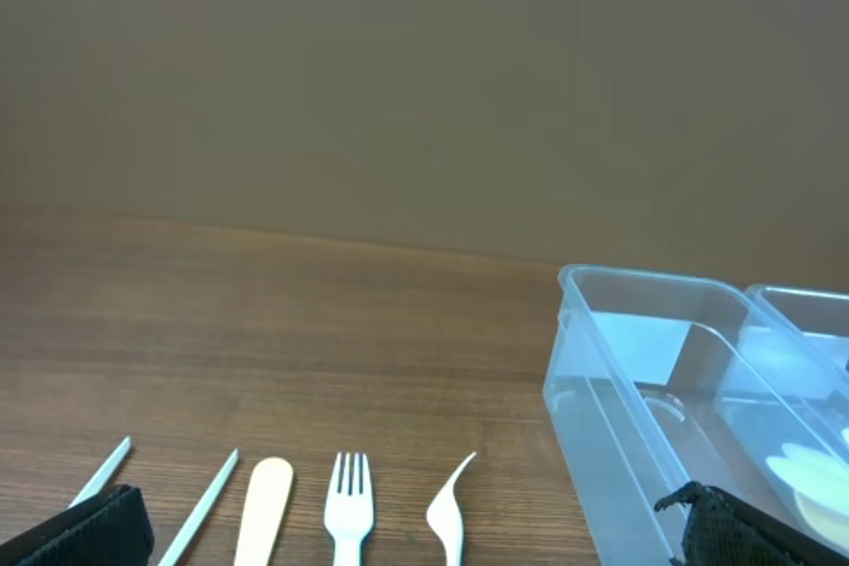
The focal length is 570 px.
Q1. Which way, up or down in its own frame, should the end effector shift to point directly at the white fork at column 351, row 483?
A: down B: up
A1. A

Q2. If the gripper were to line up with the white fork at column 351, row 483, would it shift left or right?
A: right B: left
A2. B

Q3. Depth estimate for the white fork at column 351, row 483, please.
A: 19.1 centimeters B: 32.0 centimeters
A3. B

